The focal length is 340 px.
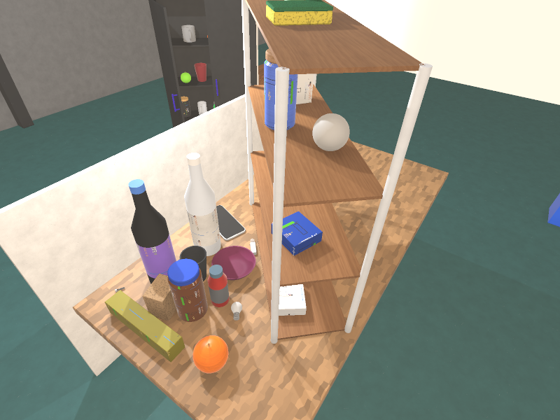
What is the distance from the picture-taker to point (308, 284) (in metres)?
0.869

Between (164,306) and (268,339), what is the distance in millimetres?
244

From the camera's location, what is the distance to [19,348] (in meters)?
1.505

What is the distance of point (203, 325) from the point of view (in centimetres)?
78.0

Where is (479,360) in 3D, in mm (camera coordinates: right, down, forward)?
(903, 681, 1523)

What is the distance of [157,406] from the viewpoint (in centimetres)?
134.2

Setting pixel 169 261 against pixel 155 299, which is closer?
pixel 155 299

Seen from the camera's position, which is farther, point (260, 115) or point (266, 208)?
point (266, 208)

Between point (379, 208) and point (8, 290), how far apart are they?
201.7 cm

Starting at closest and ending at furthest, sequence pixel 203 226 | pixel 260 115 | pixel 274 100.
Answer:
1. pixel 274 100
2. pixel 260 115
3. pixel 203 226

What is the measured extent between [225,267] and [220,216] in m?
0.205

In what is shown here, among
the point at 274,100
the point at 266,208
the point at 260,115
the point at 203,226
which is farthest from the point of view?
the point at 203,226

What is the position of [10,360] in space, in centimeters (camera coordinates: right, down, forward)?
(-117.3, 65.7, 146.3)

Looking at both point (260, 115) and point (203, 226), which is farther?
point (203, 226)

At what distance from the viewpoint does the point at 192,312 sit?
75.6 cm

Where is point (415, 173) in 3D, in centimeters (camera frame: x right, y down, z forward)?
(52.0, -13.8, 128.9)

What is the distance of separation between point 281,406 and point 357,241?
0.508m

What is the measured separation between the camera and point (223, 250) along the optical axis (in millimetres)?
923

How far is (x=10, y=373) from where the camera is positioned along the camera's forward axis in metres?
1.423

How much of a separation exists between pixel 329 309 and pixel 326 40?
0.591 metres

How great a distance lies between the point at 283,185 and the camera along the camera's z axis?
47.2 centimetres

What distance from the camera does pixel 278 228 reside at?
52.2 cm

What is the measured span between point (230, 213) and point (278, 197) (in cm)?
62.4
